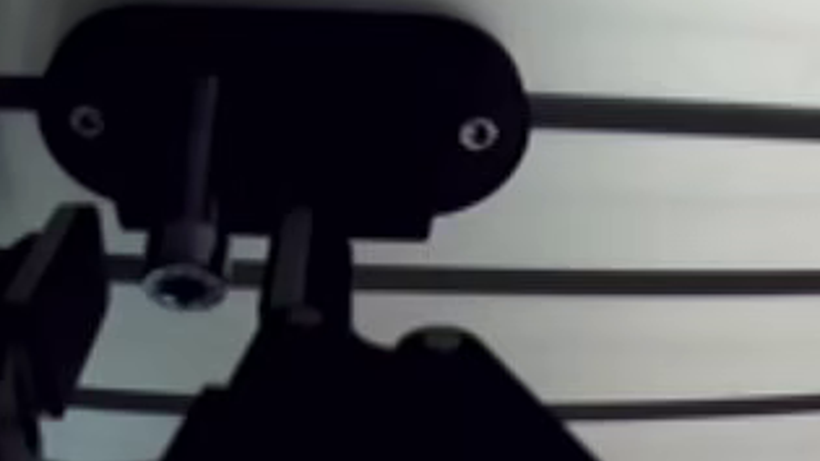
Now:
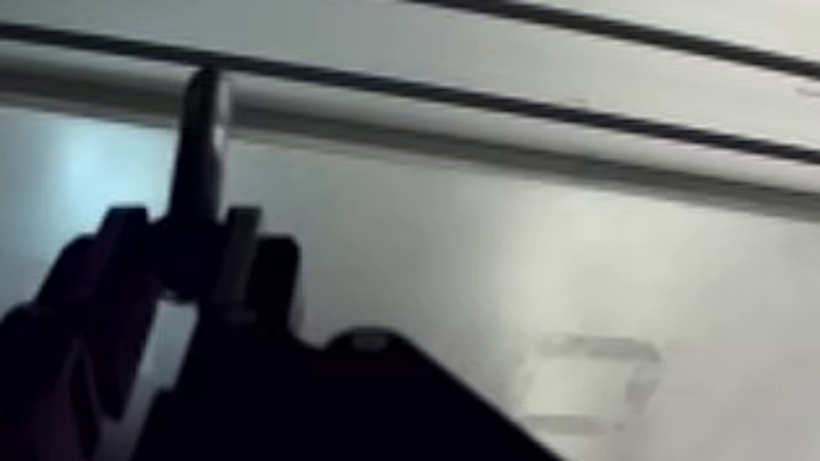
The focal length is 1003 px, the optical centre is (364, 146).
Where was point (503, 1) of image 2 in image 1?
hidden
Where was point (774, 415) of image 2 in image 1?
out of view
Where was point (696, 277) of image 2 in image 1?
out of view
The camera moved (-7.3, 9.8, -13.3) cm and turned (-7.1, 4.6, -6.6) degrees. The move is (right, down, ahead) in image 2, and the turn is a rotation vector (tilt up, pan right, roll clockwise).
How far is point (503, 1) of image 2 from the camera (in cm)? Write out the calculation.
Same point in image 1: hidden, so can't triangulate
Depth by eye ≈ 41.8 cm
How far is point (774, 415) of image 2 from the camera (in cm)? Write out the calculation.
Same point in image 1: out of view, so can't triangulate
Depth by eye ≈ 59.8 cm
